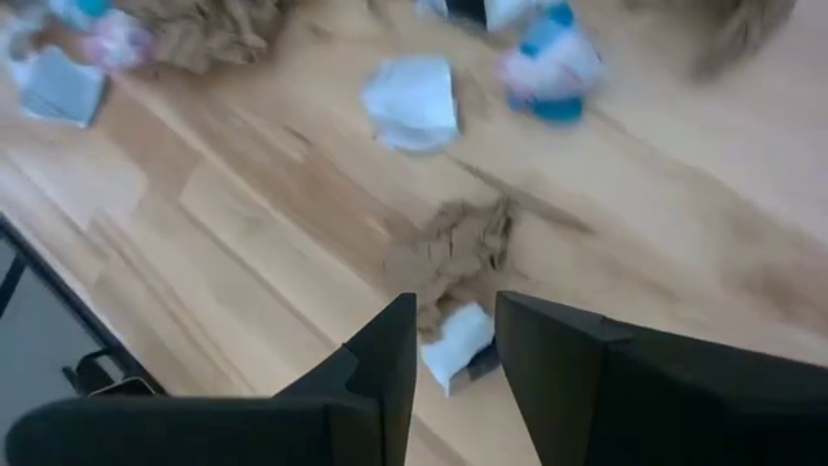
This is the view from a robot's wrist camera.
How far vertically does the white scrap at (456,348) sit from the gripper's forward line, in the gripper's own frame, in cm? Just the number. Use signs: + is down. Answer: 10.2
How far do I need to slide sideways to line up with the brown scrap at (459,246), in cm? Just the number. Use signs: + is right. Answer: 1.4
how much further forward from the jaw tips to the brown scrap at (459,246)
Give it in cm. Just the number. Answer: 12.7
How much reach is still needed along the approach axis to get level with the white scrap at (456,348), in cm? Just the number. Answer: 12.3
